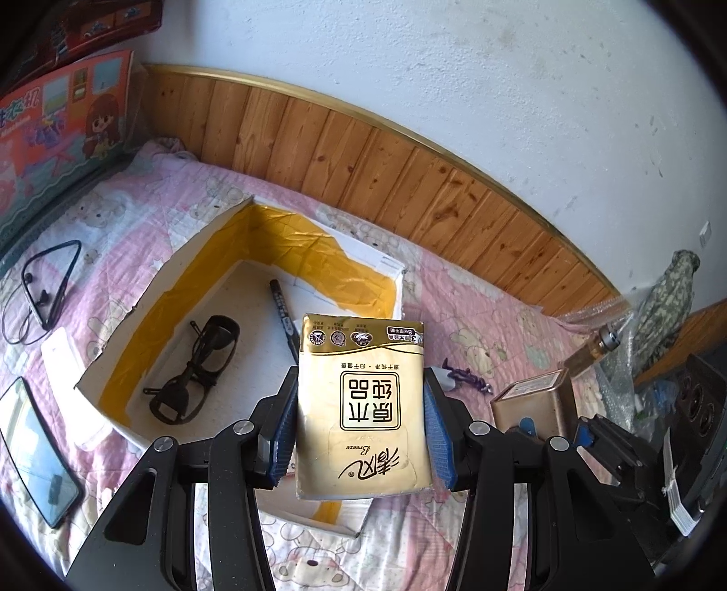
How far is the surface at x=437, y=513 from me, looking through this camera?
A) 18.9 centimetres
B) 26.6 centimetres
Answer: B
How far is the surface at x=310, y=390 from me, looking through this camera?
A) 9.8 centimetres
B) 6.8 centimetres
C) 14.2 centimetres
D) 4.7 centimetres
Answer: A
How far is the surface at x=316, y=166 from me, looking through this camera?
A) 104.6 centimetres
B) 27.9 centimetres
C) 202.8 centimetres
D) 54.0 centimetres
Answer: D
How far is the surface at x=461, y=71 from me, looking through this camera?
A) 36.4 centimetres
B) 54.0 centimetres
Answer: A
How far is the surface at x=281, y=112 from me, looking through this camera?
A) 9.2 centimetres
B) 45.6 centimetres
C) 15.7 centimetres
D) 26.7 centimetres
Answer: B
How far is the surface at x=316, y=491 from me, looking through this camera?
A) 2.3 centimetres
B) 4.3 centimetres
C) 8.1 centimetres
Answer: C
